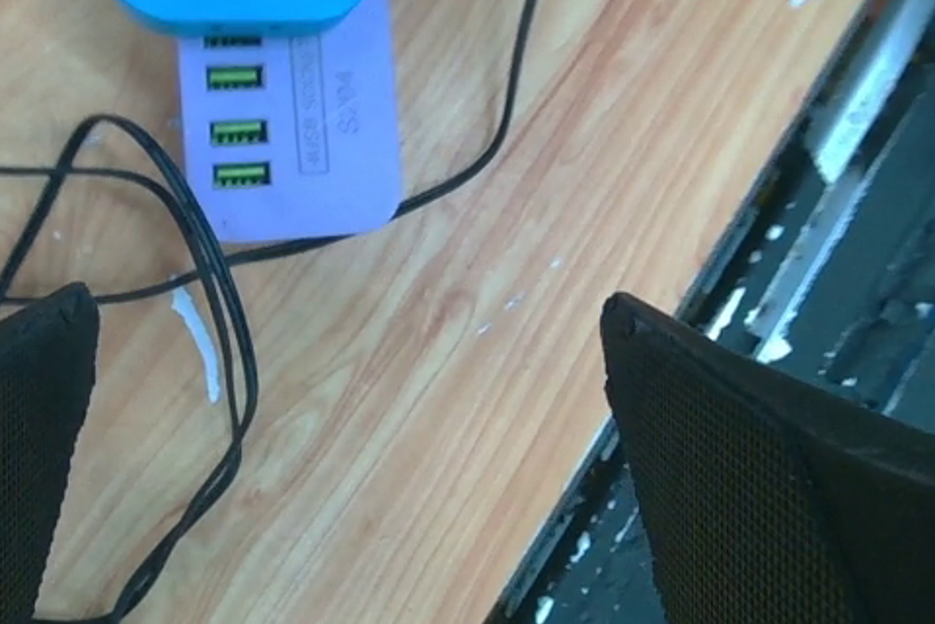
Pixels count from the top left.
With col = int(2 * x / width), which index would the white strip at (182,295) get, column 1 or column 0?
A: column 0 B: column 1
A
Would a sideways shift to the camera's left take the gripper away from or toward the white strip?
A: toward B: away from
A
